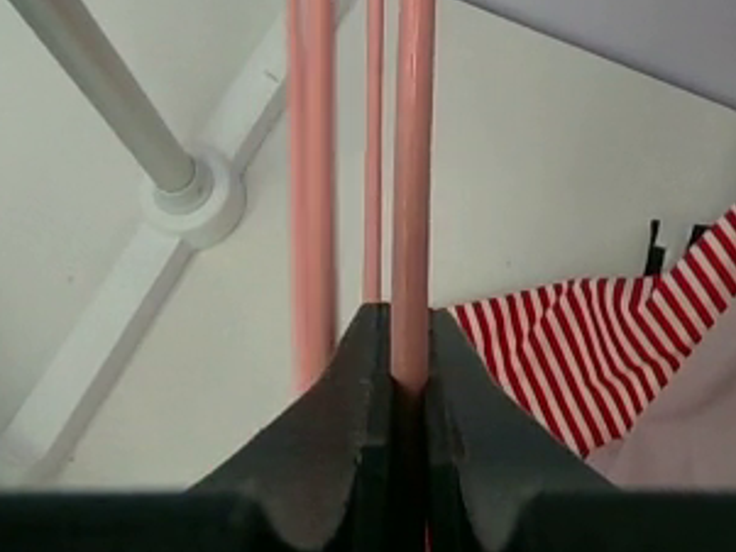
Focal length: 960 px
Of point column 605, row 340 and point column 253, row 479, which is a longer way from the camera? -> Point column 605, row 340 is further.
Of point column 517, row 135 and point column 720, row 257, which is a longer way from the camera? -> Point column 517, row 135 is further.
Say the depth of point column 52, row 340. [m] -> Somewhere near 0.569 meters.
Any idea how far point column 253, row 479 is from point column 517, row 135? [m] -> The distance is about 0.511 meters.
Work out how far point column 162, row 316 is from the camera's viewpoint. [m] -> Its depth is about 0.566 meters.
Say the depth of point column 595, row 389. [m] -> I'd say 0.501 meters.
Work out how far point column 52, row 340 is from point column 720, row 257. [m] -> Close to 0.374 meters.
